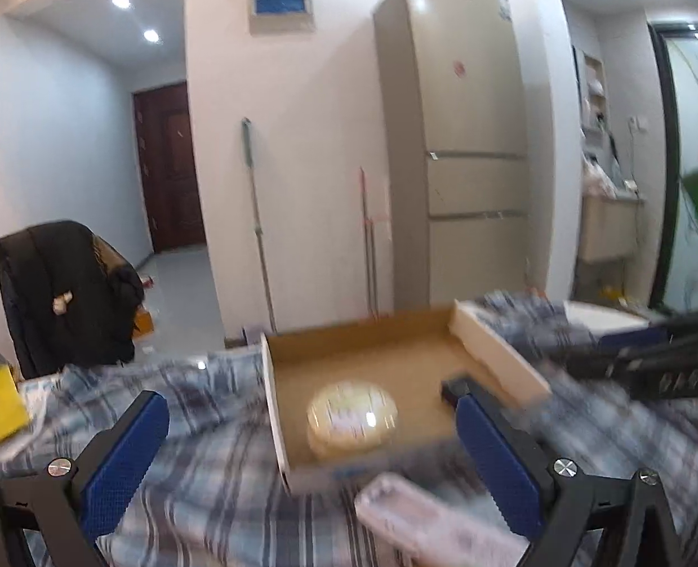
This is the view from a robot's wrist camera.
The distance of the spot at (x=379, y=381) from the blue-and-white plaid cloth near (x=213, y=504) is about 0.205 metres.
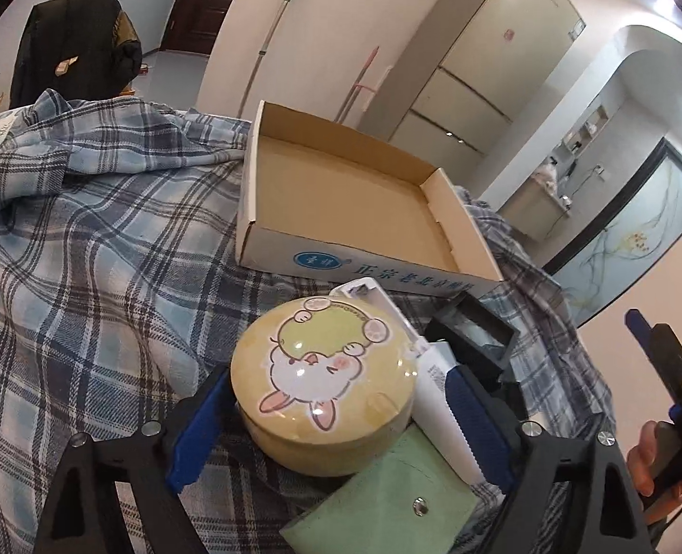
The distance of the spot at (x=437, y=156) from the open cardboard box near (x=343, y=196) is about 1.244 metres.
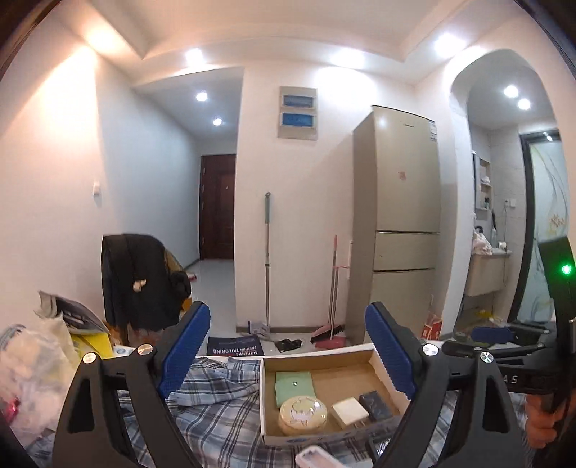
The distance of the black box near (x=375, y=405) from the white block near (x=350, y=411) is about 0.048 metres.
